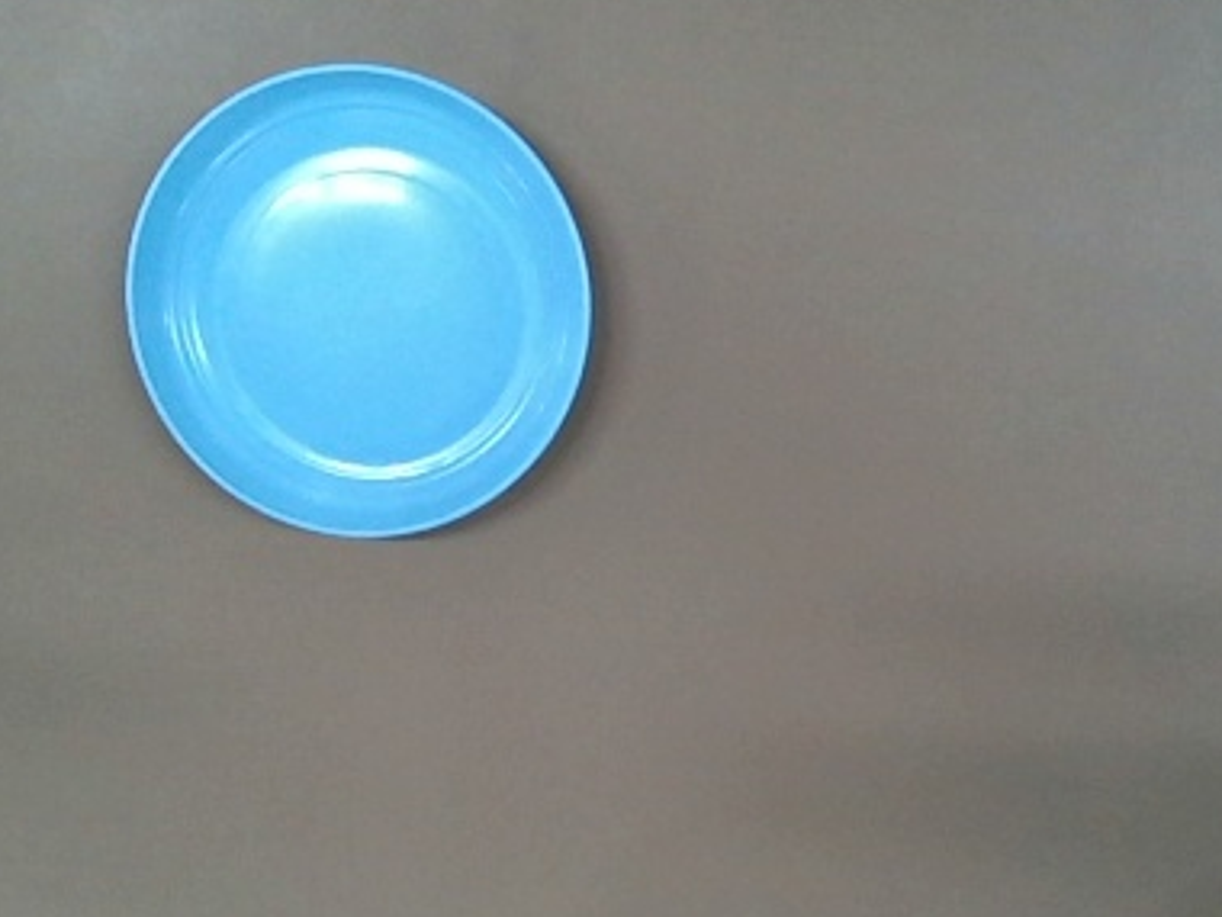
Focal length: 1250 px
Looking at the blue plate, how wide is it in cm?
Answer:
approximately 19.9 cm
